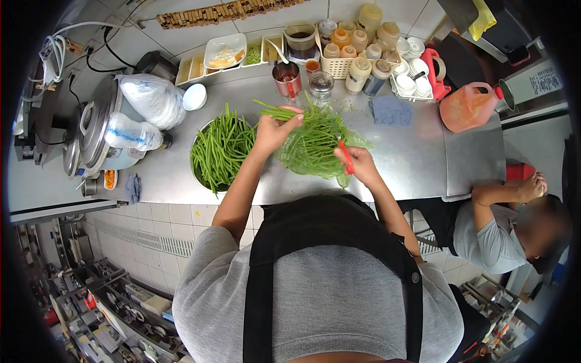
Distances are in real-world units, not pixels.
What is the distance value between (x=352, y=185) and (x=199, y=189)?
1.992 feet

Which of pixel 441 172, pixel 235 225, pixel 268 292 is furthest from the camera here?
pixel 441 172

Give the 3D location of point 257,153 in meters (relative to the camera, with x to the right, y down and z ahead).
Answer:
(-0.073, -0.057, 0.360)

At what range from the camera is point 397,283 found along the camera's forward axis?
17.5 centimetres

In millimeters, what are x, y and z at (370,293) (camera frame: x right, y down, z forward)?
(84, 123, 165)

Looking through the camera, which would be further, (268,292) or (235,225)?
(235,225)

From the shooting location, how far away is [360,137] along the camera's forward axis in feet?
1.756

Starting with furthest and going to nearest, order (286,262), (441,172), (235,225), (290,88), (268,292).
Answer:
(441,172)
(290,88)
(235,225)
(286,262)
(268,292)

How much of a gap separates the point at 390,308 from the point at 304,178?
482mm

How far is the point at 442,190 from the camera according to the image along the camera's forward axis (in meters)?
0.544

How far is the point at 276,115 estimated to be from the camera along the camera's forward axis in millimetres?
355

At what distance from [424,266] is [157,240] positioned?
7.248ft

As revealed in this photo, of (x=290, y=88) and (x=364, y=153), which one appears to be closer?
(x=364, y=153)

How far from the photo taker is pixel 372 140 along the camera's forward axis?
56.3cm

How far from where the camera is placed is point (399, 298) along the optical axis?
15.7 centimetres

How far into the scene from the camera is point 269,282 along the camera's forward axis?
0.591ft

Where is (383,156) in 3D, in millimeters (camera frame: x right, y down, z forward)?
(294, -84, 564)

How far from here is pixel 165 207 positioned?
1527 mm

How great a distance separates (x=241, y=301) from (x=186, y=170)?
616 mm

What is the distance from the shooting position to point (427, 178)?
0.553m

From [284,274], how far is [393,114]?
1.909 feet

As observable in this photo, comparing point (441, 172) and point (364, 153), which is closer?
point (364, 153)

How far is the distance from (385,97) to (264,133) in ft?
1.482
